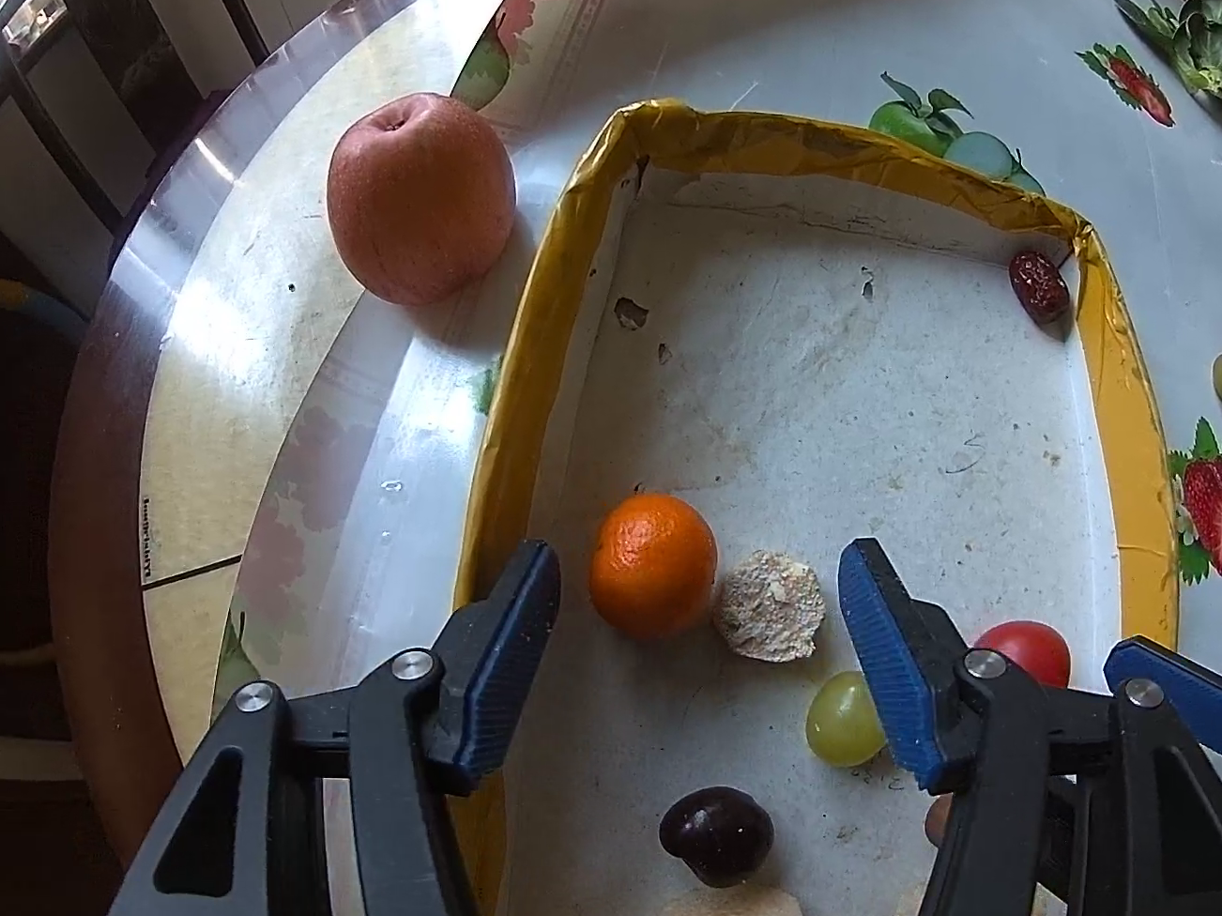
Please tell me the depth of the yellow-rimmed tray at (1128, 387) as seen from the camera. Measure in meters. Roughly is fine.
0.16 meters or so.
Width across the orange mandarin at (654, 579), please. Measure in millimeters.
Something like 30 millimeters.
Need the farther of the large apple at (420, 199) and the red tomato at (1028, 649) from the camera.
The large apple is the more distant one.
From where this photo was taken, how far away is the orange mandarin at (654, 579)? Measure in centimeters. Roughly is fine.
13 centimeters or so.
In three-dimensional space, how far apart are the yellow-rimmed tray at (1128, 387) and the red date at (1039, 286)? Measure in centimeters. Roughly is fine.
5 centimeters
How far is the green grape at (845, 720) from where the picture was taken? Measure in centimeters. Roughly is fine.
I'd estimate 13 centimeters.
